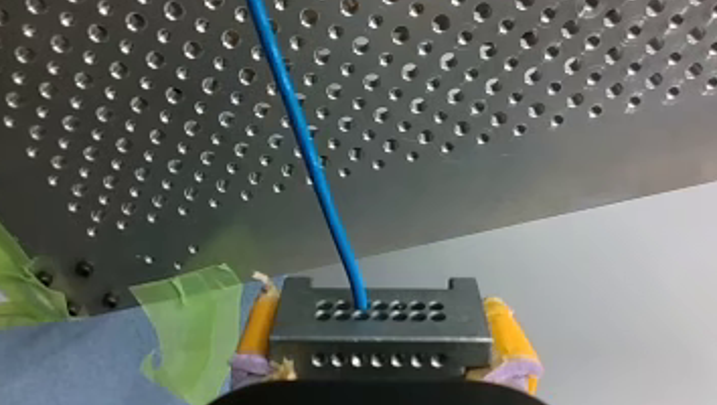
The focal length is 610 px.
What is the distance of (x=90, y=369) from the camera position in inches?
20.14

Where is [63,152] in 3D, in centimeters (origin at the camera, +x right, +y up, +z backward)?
(-16.2, 2.7, -34.3)

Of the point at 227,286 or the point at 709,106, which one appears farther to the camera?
the point at 227,286

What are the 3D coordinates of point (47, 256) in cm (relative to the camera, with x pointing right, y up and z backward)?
(-19.6, -3.4, -39.1)

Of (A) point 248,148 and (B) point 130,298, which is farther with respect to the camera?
(B) point 130,298

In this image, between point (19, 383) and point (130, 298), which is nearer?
point (130, 298)

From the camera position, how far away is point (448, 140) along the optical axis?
339 millimetres

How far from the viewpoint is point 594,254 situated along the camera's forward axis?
0.40 m

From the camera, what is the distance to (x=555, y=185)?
1.176ft

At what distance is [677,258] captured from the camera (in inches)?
15.62

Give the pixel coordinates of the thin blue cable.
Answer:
(302,138)

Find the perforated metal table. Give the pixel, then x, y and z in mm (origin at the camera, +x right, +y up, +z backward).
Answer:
(549, 88), at (101, 60, -323)

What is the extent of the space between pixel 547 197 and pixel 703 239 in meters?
0.11

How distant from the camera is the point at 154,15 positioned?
11.66 inches

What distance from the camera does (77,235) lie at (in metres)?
0.38

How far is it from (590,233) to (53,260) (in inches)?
13.44

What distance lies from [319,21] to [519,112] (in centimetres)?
11.7

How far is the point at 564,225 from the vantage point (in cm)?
38.1

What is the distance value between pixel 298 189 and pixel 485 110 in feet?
0.38
